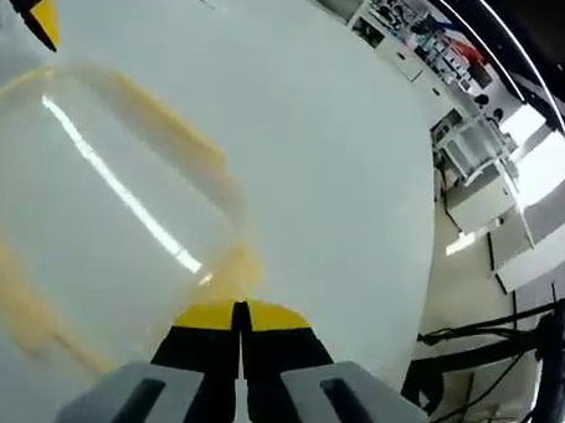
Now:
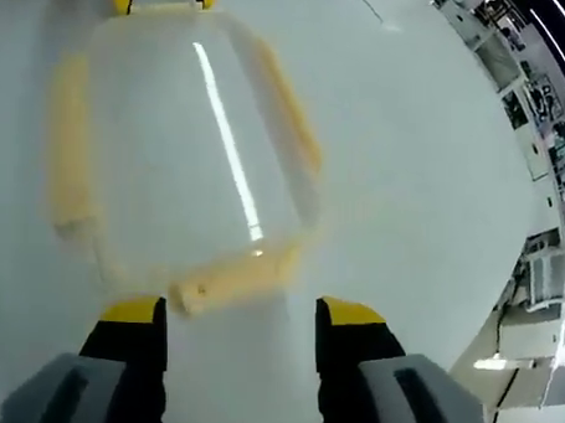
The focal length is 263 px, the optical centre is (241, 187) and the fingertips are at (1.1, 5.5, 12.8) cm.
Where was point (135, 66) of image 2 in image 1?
[6, 154]
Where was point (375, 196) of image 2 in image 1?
[286, 168]
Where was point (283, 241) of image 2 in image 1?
[227, 252]
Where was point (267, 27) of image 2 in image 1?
[113, 59]
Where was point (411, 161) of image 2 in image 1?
[301, 122]
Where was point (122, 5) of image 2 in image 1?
out of view
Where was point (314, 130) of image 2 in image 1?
[199, 134]
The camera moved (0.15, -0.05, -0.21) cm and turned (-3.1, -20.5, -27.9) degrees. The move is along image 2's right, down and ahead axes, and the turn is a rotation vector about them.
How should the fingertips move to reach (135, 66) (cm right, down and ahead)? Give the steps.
Match in image 1: (6, 154)
Lens distortion: too large to triangulate
Depth by eye ≈ 15.9 cm
Right of the camera ≈ -7.4 cm
Down from the camera ≈ -8.5 cm
Offset = (right, down, depth) − fingertips = (-7.4, -8.5, 15.9) − (1.1, 5.5, 12.8) = (-8.5, -14.0, 3.1) cm
If I closed now, would that point be between the fingertips? no
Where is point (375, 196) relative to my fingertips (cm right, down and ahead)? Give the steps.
Match in image 1: (286, 168)
Lens distortion: too large to triangulate
Depth by eye ≈ 17.9 cm
Right of the camera ≈ 10.0 cm
Down from the camera ≈ 0.7 cm
Offset = (right, down, depth) − fingertips = (10.0, 0.7, 17.9) − (1.1, 5.5, 12.8) = (8.9, -4.8, 5.1) cm
If I closed now, would that point be between the fingertips? no
